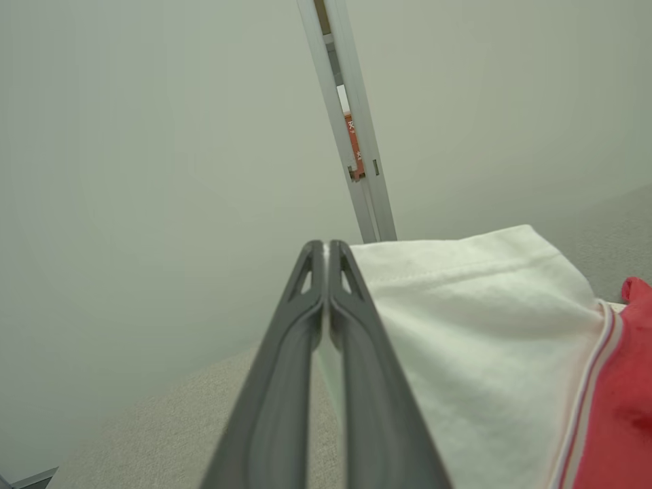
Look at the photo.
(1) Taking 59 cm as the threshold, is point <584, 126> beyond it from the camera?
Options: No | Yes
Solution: Yes
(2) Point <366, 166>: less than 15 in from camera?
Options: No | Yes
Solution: No
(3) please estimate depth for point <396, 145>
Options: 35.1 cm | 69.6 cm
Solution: 69.6 cm
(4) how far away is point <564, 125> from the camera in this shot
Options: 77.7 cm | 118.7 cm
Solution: 77.7 cm
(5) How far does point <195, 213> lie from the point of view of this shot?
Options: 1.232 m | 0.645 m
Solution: 0.645 m
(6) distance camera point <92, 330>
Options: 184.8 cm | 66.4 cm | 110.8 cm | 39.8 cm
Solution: 66.4 cm
